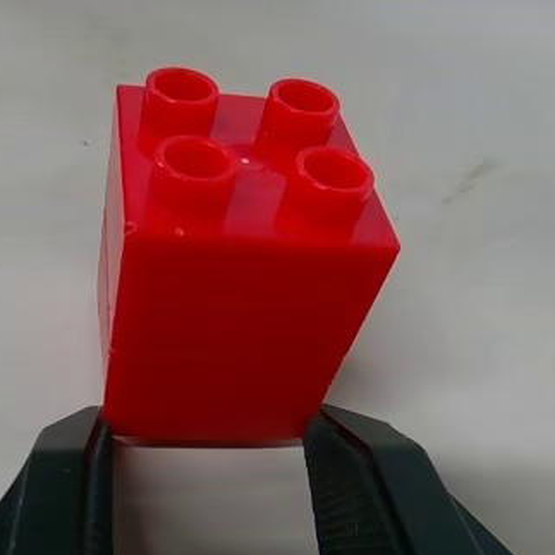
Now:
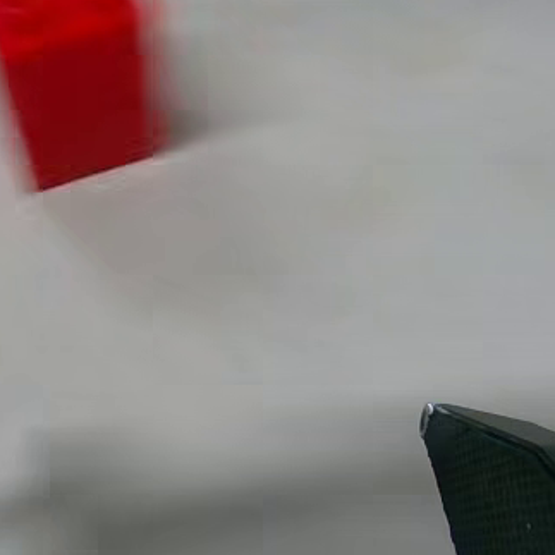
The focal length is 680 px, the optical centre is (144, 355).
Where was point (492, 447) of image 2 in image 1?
on the gripper
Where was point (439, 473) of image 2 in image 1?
on the gripper
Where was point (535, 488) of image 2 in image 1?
on the gripper
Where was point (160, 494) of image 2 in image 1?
out of view
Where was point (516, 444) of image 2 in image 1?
on the gripper
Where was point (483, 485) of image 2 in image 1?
on the gripper
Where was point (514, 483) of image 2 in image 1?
on the gripper
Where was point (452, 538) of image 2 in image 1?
on the gripper
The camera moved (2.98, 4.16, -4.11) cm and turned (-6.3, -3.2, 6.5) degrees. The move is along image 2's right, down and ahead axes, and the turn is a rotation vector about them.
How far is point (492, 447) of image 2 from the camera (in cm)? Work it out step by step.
Same point in image 1: it moves with the camera, so can't triangulate
Estimated depth ≈ 8.1 cm
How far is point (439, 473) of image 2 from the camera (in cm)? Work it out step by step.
Same point in image 1: it moves with the camera, so can't triangulate
Estimated depth ≈ 9.7 cm
